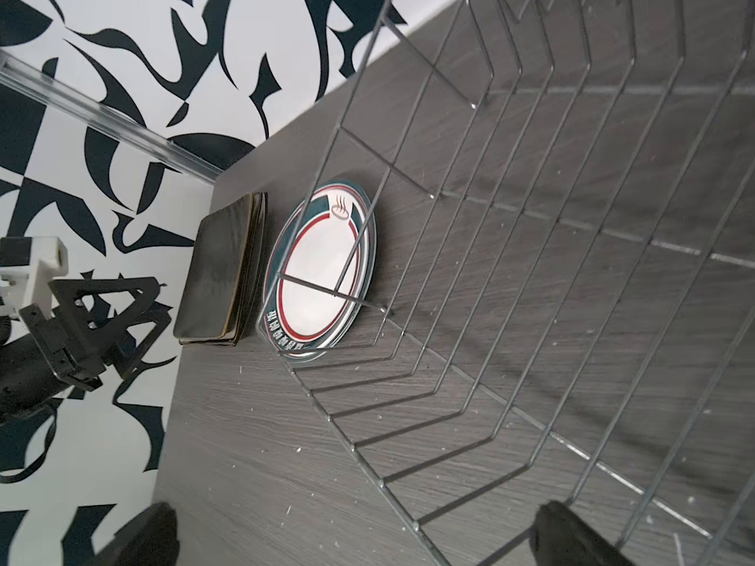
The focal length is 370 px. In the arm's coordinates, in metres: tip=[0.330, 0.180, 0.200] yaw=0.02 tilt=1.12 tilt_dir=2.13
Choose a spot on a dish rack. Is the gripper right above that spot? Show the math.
Dish rack: pixel (670, 377)
Where the gripper would land: (594, 496)
Offset right in the picture ≈ 0.051 m
Offset up in the picture ≈ 0.054 m
Picture right, in the arm's axes = (cos(yaw), sin(yaw)) = (cos(0.02), sin(0.02)) = (1.000, 0.020)
Picture up, in the arm's axes = (-sin(yaw), cos(yaw)) = (-0.020, 1.000)
Move = offset right × picture right + offset up × picture up = 0.051 × (1.000, 0.020) + 0.054 × (-0.020, 1.000) = (0.050, 0.055) m
New position = tip + move = (0.330, 0.180) + (0.050, 0.055) = (0.380, 0.235) m
Distance to move = √(0.050² + 0.055²) = 0.074 m
Lined up (within 0.02 m)? 0.074 ≥ 0.02, so no
